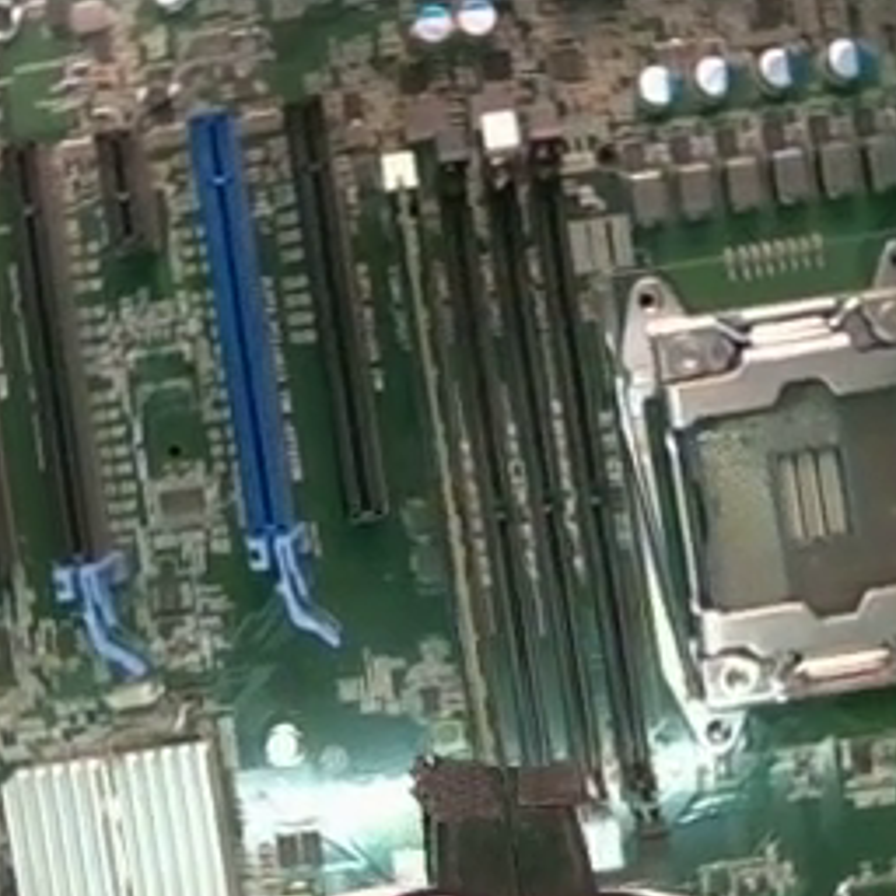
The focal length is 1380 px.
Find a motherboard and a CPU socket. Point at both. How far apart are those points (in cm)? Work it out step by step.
Motherboard: pixel (565, 299), depth ≈ 29.5 cm
CPU socket: pixel (813, 470), depth ≈ 29.6 cm
Difference in the image plane ≈ 6.5 cm
Depth difference = 29.6 - 29.5 = 0.1 cm
Total distance = √(difference in the image plane² + depth difference²) = √(6.5² + 0.1²) = 6.5 cm
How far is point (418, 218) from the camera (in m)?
0.30
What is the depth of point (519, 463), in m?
0.30
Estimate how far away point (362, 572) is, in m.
0.30
